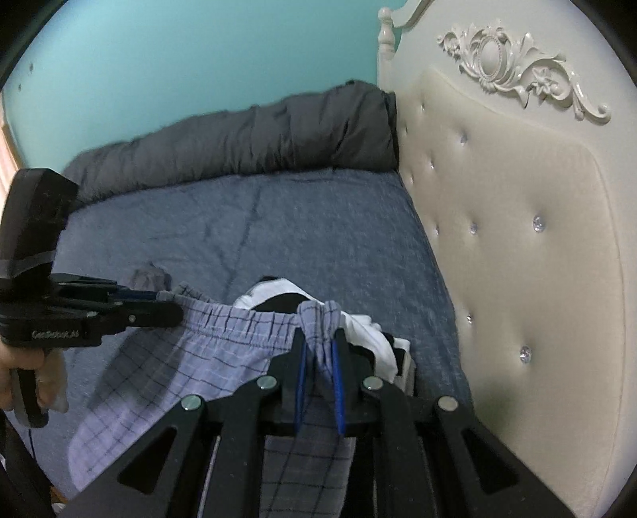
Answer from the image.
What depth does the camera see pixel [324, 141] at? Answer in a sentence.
The camera is 564mm from pixel [324, 141].
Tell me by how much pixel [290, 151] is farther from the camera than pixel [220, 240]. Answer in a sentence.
Pixel [290, 151] is 102mm farther back.
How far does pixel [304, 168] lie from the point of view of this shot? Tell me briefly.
About 646mm.
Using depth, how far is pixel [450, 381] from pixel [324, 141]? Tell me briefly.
Just about 591mm.
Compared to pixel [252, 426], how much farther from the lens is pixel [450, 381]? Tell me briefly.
by 239mm
